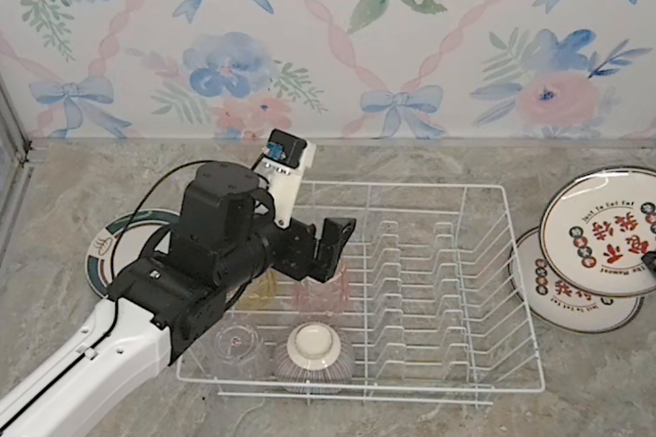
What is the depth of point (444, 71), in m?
1.146
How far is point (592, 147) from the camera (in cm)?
124.0
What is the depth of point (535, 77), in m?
1.163
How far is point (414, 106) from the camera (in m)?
1.209
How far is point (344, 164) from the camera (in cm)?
120.4
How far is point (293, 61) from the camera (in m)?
1.144
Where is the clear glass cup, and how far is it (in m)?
(235, 342), 0.861 m
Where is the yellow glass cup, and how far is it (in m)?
(261, 295), 0.978 m
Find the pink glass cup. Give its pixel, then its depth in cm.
(331, 296), 93.9 cm
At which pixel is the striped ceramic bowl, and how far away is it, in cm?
(314, 347), 89.3 cm
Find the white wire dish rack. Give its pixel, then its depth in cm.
(427, 300), 102.5 cm
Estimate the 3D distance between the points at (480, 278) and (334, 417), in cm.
30.2
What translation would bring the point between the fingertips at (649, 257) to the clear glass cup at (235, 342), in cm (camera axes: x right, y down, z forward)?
-52.8, 10.6, -2.0
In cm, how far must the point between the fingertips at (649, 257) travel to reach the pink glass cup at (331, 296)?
41.3
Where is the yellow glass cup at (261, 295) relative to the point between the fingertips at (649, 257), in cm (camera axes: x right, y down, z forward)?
-50.3, 6.1, 9.7
